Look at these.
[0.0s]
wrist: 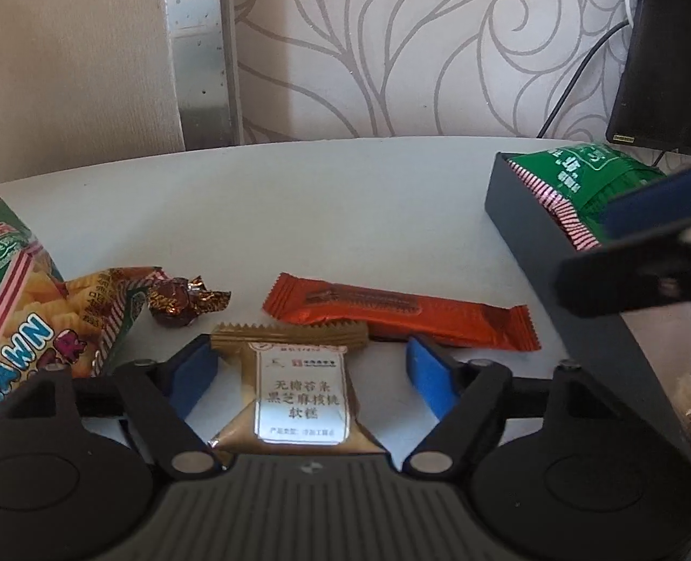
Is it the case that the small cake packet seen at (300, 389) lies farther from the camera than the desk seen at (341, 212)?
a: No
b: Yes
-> a: No
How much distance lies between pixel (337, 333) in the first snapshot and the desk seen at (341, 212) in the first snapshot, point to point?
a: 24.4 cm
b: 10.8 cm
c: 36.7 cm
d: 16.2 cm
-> b: 10.8 cm
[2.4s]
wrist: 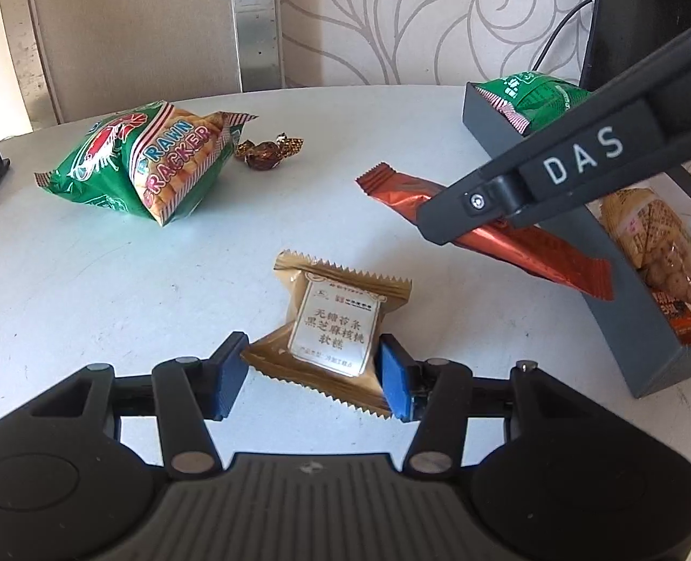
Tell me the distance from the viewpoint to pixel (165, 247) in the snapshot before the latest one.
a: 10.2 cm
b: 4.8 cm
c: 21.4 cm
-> c: 21.4 cm
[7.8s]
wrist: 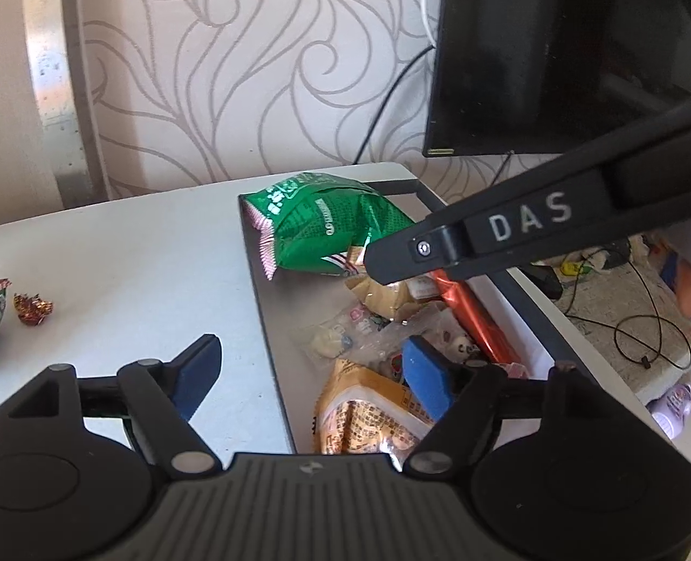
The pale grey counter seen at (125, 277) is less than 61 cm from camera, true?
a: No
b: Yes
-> b: Yes
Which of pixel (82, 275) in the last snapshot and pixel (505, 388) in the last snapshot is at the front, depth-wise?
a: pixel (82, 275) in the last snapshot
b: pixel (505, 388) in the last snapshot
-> b: pixel (505, 388) in the last snapshot
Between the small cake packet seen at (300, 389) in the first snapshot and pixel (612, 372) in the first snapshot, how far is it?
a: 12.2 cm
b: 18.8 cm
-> a: 12.2 cm
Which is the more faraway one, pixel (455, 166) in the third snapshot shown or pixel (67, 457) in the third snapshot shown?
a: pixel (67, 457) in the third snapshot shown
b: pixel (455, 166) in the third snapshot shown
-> b: pixel (455, 166) in the third snapshot shown
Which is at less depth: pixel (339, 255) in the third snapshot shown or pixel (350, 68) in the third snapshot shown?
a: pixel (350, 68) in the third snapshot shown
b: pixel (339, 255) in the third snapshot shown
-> b: pixel (339, 255) in the third snapshot shown
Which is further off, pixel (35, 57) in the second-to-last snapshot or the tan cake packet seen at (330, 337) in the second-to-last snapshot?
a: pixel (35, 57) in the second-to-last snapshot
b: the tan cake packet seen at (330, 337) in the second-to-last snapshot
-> a: pixel (35, 57) in the second-to-last snapshot
